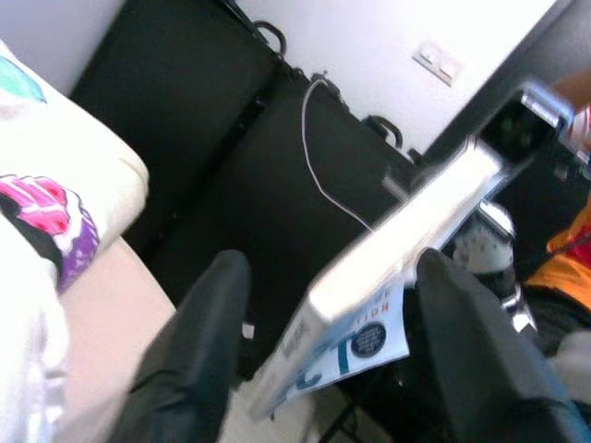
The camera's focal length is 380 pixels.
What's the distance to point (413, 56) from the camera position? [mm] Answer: I'd estimate 1217 millimetres.
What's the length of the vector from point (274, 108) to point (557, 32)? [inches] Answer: ~35 inches
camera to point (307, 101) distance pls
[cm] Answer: Point (307, 101) sits about 92 centimetres away.
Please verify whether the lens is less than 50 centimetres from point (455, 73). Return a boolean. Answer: False
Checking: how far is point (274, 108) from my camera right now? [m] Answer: The depth is 0.95 metres.
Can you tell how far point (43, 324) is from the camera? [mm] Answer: Roughly 195 millimetres.
